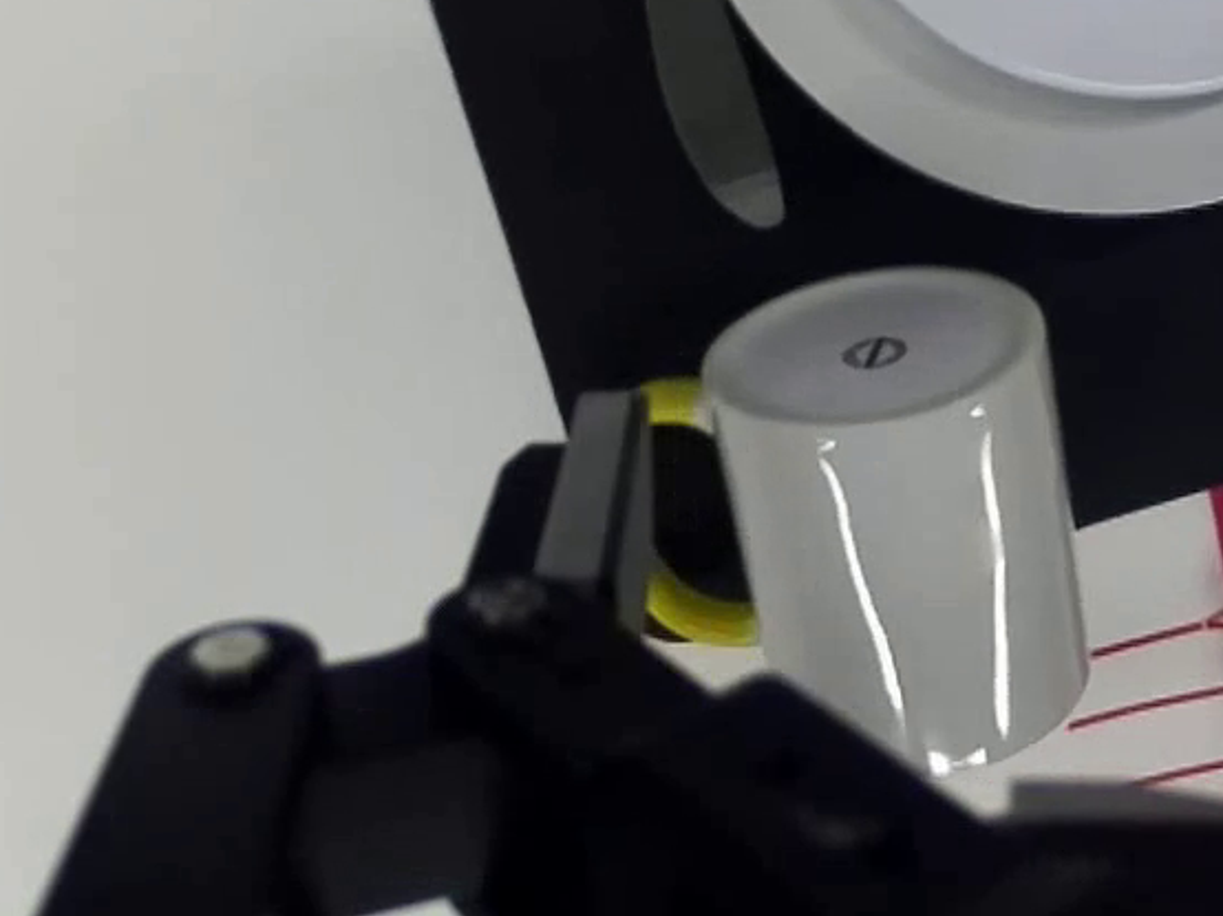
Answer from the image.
Suppose the image is cut down the middle and the two halves trade places. Would the part of the larger plate at (x=1051, y=148) then sit in the right-hand half?
A) no
B) yes
A
Suppose the wrist-camera picture is spun 180 degrees. Of the knife at (x=687, y=20) or the white mug at (x=875, y=380), which ends up closer to the image's top?
A) the white mug
B) the knife
A
Would the larger plate at (x=1051, y=148) appear on the right or left if this photo were shown mirrored?
A) left
B) right
A
Along the image's horizontal, which way should someone push the knife at (x=687, y=20) to move it toward the white mug at (x=875, y=380), right or left?
A) right
B) left
A
